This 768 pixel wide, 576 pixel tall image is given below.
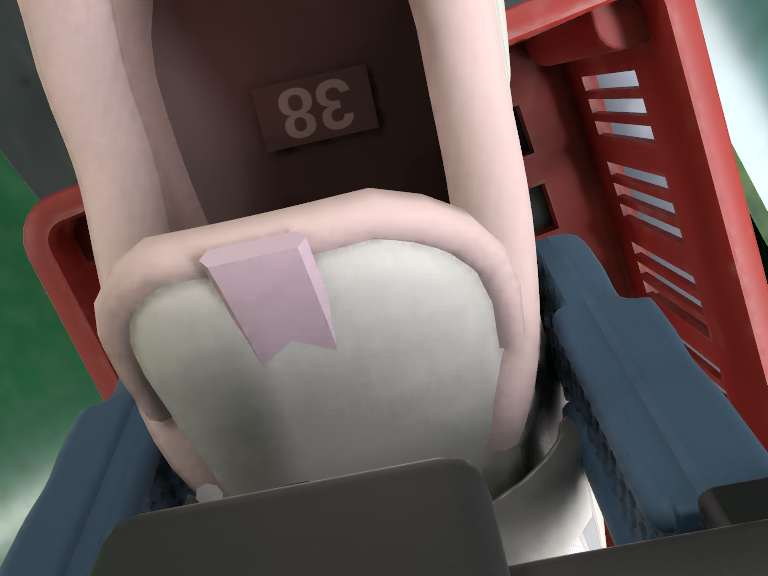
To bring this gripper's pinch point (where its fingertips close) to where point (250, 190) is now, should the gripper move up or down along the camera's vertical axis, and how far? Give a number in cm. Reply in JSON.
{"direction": "up", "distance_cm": 3.2}

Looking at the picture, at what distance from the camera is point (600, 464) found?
0.398ft

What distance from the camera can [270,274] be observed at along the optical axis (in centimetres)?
6.5

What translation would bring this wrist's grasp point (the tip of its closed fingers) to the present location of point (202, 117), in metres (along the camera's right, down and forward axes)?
(-0.038, -0.048, 0.000)

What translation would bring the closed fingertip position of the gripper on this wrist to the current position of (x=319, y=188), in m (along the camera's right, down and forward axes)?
(-0.012, -0.032, 0.006)

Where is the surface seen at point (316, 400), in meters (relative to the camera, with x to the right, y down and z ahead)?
(-0.008, 0.013, 0.081)

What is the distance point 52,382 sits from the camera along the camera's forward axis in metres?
1.23

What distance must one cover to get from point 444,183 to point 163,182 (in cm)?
6.3

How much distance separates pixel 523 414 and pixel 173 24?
0.11m

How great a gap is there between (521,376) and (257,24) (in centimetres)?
10.1

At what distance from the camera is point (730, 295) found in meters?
0.25

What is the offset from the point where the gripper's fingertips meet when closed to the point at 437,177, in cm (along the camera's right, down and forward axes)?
(1.6, -3.5, 0.5)

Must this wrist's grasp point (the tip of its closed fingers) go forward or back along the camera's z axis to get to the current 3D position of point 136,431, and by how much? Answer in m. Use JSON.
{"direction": "back", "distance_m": 0.039}

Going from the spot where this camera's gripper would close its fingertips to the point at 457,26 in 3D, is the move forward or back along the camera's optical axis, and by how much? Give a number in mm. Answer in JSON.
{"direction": "back", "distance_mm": 60}

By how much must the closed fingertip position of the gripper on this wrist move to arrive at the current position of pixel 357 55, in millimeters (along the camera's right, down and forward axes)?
(-3, -61, -3)

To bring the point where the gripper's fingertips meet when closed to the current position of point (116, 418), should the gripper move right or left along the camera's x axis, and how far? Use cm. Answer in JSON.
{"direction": "left", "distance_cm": 4.4}

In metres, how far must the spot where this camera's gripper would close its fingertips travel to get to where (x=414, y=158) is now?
0.04

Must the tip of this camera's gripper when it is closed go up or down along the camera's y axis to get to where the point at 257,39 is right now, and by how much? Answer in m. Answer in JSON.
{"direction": "up", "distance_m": 0.064}

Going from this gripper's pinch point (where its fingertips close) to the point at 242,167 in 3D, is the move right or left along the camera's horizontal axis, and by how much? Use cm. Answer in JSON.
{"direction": "left", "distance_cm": 2.9}

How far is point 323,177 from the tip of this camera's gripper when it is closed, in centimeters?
3.7
